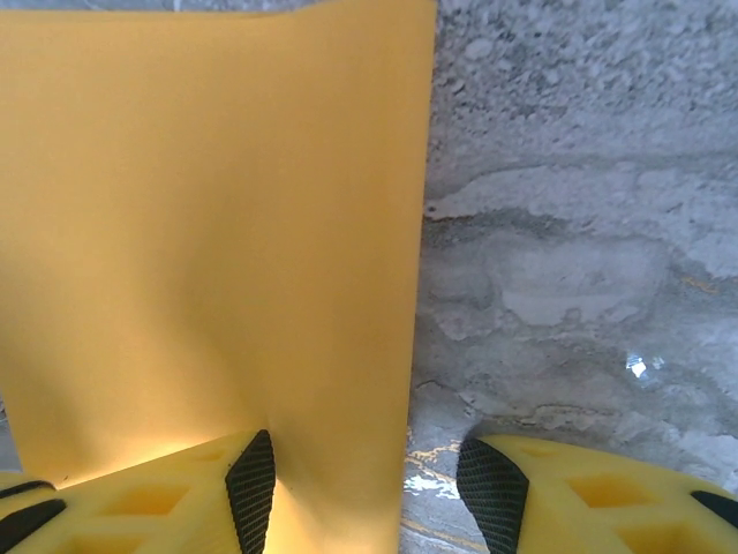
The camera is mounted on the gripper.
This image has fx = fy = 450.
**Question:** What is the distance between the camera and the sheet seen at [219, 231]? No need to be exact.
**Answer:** 7 cm

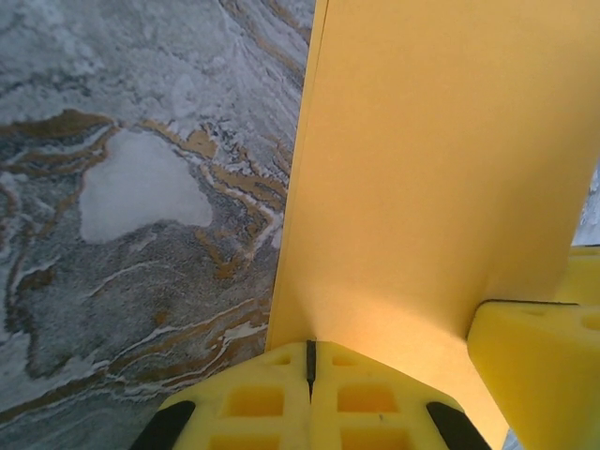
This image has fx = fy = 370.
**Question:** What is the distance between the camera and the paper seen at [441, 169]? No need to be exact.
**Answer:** 9 cm

